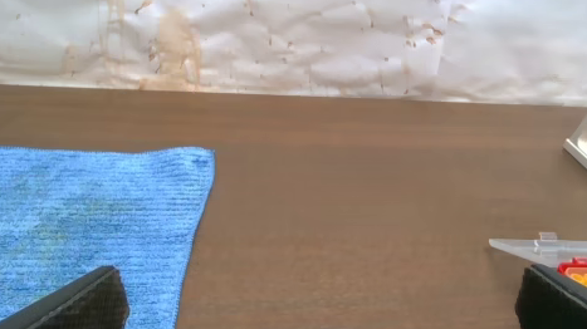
Operator: Give me the side offset to the blue cloth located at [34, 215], measured from the fingertips. Use a full sentence.
Robot: Compared with the fingertips, the blue cloth sits off to the side by 24.2 centimetres left.
Operator: Distance the end effector must still advance to come level with the blue cloth? Use a full sentence.
Robot: Moving straight along its axis, the tool tip reaches the level of the blue cloth after 18.6 centimetres.
